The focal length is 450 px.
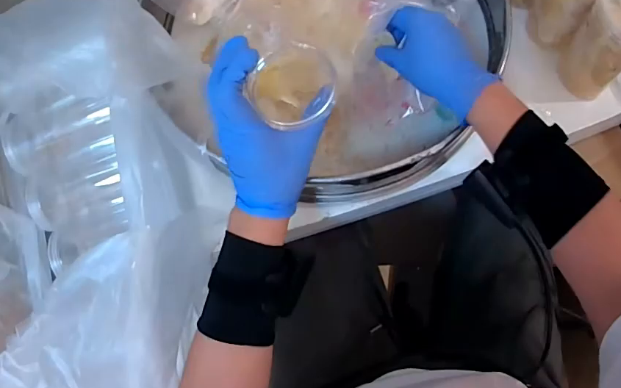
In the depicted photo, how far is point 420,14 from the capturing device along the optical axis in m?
0.42

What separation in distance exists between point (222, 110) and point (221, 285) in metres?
0.16

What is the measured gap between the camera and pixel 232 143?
365 millimetres

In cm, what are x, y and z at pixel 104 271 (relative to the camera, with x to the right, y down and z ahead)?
(-16.4, 6.4, 33.3)

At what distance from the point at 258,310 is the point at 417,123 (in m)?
0.28

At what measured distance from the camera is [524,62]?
0.51 m

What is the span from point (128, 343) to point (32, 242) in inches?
8.45

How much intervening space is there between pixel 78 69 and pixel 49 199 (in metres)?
0.20

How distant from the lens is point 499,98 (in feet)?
1.20

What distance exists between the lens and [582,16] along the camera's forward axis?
425 mm

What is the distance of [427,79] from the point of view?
1.342ft

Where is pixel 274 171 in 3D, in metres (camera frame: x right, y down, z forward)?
(-0.029, -0.019, 0.366)

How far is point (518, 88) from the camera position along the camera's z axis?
0.51 meters

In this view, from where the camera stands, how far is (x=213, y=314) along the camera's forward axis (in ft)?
1.28

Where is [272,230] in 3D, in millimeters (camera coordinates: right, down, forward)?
(-33, 31, 390)

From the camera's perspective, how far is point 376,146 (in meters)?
0.51
